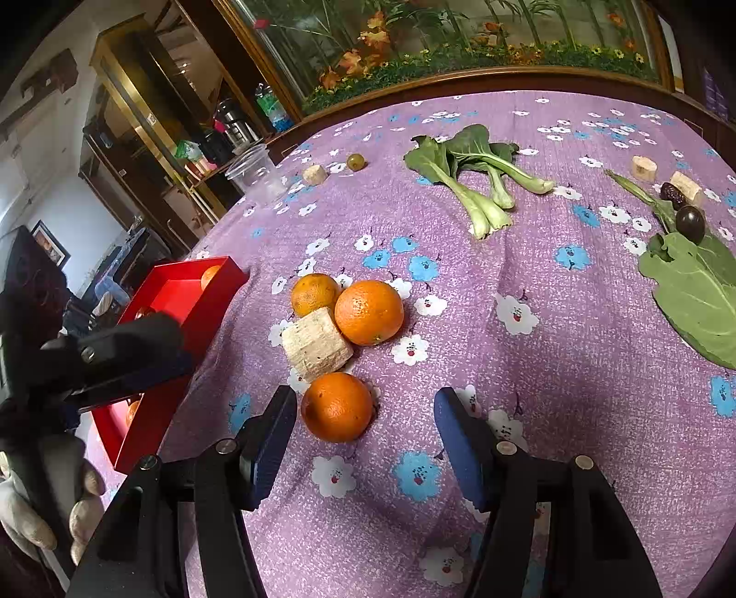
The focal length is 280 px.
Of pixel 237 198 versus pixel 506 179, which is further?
pixel 237 198

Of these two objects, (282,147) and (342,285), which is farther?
(282,147)

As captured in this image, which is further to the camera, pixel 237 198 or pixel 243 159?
pixel 237 198

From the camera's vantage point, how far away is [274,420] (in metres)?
0.090

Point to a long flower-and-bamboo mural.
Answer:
[460, 32]

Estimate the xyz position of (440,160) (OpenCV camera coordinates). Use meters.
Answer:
(0.071, -0.146, 0.227)

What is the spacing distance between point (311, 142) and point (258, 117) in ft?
3.571

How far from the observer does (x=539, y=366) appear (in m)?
0.111

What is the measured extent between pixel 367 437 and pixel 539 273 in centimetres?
12.9

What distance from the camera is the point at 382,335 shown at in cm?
14.0

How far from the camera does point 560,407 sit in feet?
0.317

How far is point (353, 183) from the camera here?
0.989 ft

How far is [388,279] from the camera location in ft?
0.611

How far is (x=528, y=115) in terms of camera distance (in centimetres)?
27.1

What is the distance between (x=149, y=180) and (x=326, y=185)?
3901 mm

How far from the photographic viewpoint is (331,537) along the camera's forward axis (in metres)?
0.101

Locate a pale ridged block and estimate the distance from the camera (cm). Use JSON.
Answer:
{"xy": [318, 345], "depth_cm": 14.1}

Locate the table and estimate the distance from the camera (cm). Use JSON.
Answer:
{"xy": [574, 368], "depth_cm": 10.3}

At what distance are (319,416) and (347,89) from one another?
1.406 metres

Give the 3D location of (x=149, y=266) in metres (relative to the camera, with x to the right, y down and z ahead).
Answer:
(-3.002, -0.715, 3.080)
